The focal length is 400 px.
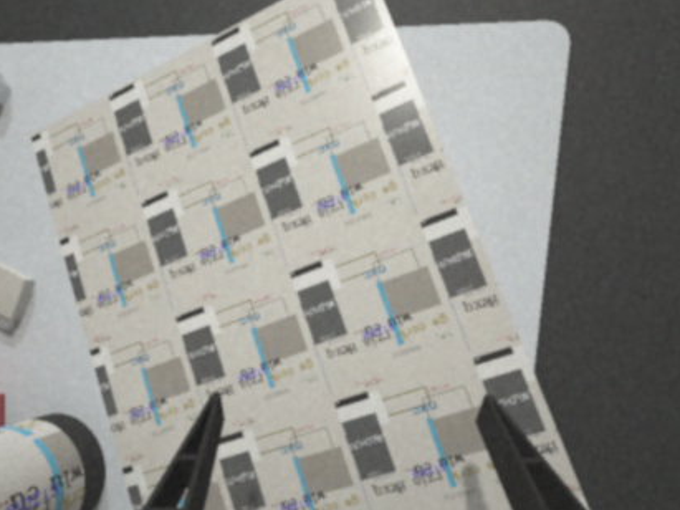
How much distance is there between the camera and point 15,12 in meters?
0.250

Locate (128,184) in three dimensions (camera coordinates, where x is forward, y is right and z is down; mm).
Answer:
(216, -118, -36)

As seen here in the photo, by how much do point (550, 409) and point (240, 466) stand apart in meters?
0.145

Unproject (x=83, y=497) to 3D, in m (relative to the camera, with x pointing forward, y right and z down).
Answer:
(0.176, -0.130, 0.124)

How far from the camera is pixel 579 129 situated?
0.620 feet

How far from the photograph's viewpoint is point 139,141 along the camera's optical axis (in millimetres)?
220

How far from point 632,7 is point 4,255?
34.3 centimetres

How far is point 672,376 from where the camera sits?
0.547 ft

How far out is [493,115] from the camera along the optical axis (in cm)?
19.3

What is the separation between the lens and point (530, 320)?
0.577 ft

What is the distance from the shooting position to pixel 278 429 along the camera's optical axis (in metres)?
0.182

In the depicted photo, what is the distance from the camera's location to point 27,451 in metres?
0.160

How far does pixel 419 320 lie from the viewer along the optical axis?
0.182 meters

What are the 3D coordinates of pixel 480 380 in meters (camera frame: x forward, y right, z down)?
(0.174, 0.061, 0.057)

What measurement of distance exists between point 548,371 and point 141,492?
209mm
